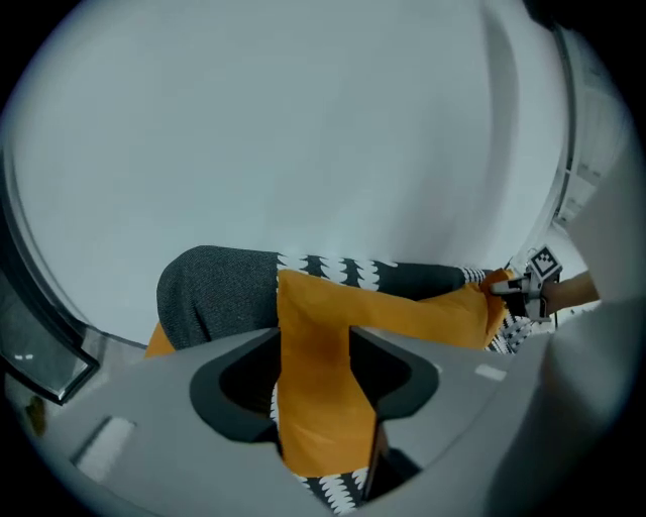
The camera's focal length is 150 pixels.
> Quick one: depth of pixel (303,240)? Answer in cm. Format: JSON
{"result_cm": 24.9}
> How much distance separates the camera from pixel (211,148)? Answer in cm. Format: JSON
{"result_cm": 14.0}
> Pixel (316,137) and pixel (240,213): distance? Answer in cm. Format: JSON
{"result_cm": 14.5}
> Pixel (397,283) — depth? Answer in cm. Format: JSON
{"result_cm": 29.0}
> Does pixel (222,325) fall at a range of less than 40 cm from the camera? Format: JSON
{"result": true}
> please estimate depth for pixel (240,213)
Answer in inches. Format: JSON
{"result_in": 7.8}
